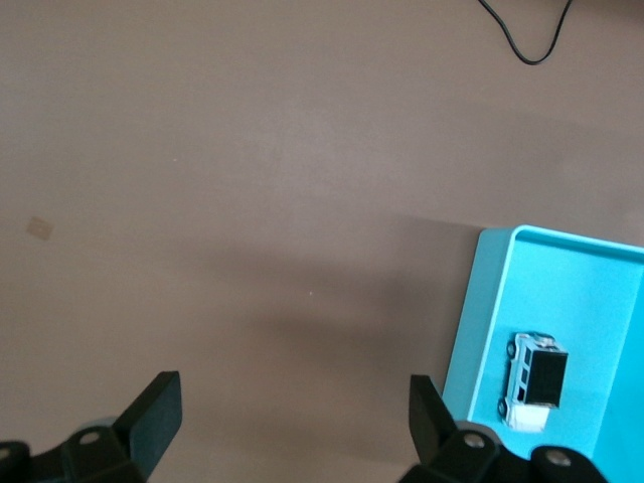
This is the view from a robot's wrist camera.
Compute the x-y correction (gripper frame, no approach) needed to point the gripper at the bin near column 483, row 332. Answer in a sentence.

Move the gripper 18.8 cm right and 6.9 cm down.

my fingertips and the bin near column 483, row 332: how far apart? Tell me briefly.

Close to 32.3 cm.

